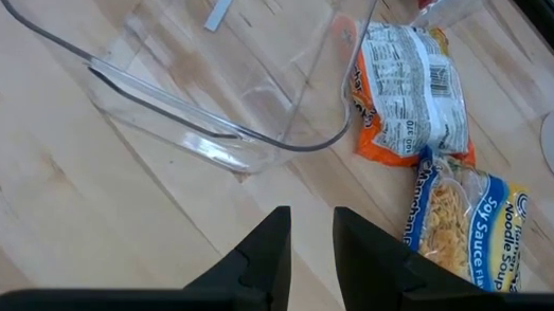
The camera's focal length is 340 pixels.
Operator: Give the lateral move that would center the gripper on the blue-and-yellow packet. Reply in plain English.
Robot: I'd say 14.0 centimetres to the right.
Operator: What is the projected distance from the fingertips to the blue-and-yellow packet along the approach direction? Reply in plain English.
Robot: 13.9 centimetres more.
